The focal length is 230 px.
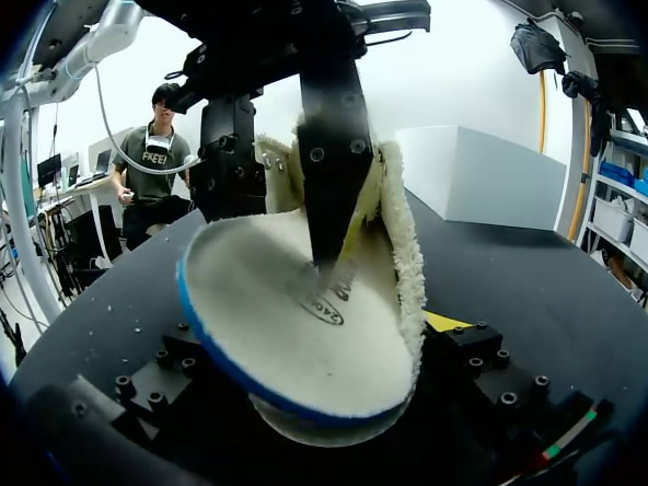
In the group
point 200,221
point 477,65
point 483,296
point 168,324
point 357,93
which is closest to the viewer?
point 357,93

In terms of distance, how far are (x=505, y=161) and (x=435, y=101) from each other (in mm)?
1300

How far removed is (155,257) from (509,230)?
48.0 cm

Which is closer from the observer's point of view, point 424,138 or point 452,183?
point 452,183

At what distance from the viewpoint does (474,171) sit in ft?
0.89

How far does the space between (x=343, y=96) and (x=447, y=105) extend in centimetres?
161.2

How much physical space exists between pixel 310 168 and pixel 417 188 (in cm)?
40.2

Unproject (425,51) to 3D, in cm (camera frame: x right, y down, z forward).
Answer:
(65.6, -126.1, 101.7)

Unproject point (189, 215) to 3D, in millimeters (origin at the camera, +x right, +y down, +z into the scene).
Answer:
(-200, -39, 299)

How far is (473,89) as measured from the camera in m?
1.08

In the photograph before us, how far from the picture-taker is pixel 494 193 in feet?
0.92

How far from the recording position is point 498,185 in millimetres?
274

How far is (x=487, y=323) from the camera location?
12.0 centimetres

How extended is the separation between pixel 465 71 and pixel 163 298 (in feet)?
6.11

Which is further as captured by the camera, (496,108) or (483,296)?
(496,108)

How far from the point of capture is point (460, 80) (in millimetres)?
1069

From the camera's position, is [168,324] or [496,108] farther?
[496,108]

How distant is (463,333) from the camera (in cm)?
7.0

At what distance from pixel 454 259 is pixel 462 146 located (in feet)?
0.56

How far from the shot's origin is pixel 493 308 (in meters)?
0.13

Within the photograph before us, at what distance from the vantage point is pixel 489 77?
3.285 feet

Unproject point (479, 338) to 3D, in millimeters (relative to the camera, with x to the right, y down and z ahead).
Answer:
(54, 35, 62)

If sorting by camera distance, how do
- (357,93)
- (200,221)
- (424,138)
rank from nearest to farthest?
(357,93)
(200,221)
(424,138)
